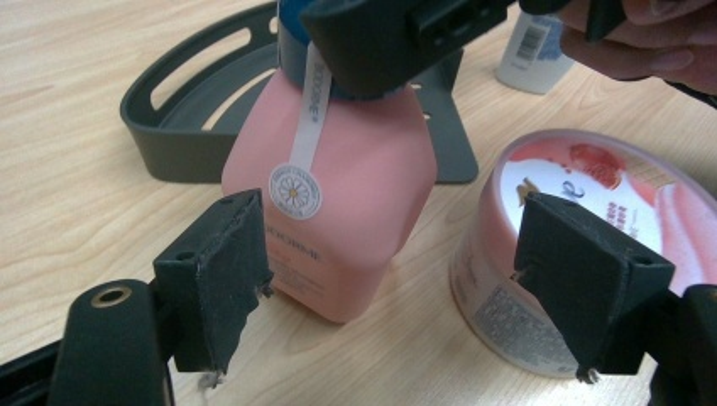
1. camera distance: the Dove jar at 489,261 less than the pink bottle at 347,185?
No.
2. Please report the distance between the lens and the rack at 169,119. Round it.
About 26cm.
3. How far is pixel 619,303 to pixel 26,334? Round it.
About 23cm.
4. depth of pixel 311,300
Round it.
About 16cm.
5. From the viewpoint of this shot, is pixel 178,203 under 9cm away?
No.
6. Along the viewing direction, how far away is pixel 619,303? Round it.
About 7cm.
